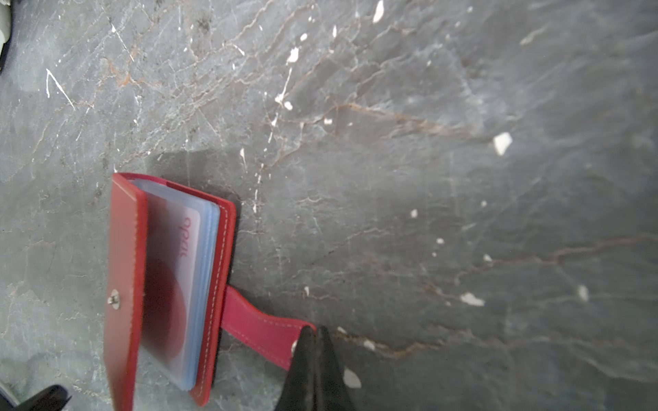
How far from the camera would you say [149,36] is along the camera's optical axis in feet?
0.478

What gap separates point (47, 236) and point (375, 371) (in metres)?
0.316

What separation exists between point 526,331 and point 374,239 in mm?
51

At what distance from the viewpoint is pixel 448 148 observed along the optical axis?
0.077m

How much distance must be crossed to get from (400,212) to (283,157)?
5.5 cm

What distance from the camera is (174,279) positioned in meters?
0.113

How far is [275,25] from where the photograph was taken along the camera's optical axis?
105 millimetres

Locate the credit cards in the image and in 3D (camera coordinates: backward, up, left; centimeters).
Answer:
(171, 285), at (-11.4, -3.7, 7.1)

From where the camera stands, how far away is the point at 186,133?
133 mm

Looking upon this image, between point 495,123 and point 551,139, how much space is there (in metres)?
0.014

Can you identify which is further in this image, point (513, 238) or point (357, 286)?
point (357, 286)

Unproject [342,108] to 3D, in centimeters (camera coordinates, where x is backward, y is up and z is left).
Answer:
(-9.3, 3.7, -1.1)

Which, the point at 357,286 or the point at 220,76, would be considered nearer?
the point at 357,286

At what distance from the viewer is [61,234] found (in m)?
0.210

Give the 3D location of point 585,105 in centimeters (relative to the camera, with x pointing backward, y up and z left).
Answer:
(-6.3, 2.6, -7.4)

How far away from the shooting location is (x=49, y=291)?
8.88 inches

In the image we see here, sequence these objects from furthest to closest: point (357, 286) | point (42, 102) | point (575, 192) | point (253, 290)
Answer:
point (42, 102), point (253, 290), point (357, 286), point (575, 192)

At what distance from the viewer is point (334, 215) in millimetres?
95
